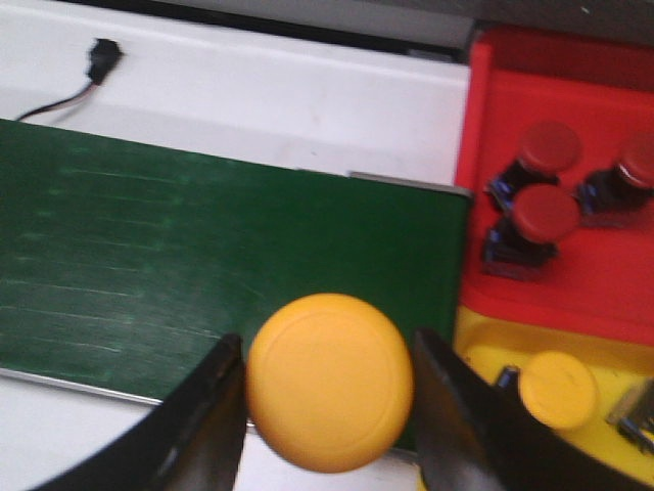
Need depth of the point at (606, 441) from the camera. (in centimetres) I'd say 30.8 cm.
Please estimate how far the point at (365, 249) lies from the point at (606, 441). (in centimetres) Just about 18.9 cm.
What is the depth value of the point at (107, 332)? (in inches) Estimated at 10.6 in.
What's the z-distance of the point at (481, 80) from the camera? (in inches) Around 15.5 in.
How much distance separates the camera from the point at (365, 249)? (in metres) Close to 0.289 m.
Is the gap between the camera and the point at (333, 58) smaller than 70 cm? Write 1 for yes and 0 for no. 1
